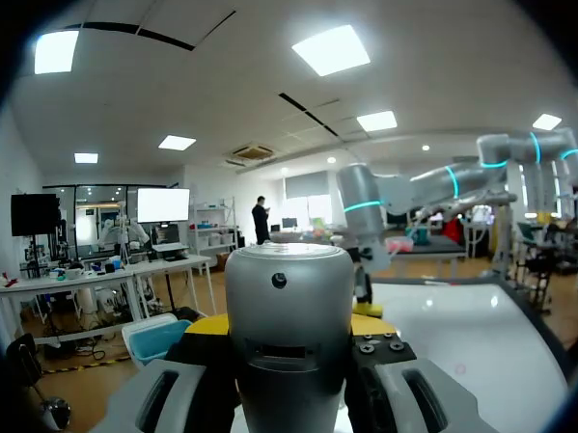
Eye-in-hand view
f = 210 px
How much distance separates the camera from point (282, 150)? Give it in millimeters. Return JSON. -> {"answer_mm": 4449}
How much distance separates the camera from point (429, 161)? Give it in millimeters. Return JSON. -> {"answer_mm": 3926}
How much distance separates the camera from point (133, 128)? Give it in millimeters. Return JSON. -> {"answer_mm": 2288}
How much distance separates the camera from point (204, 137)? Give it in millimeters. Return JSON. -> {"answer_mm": 3219}
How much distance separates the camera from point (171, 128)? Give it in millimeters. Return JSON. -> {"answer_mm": 2648}
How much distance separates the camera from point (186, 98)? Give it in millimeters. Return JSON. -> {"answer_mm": 2006}
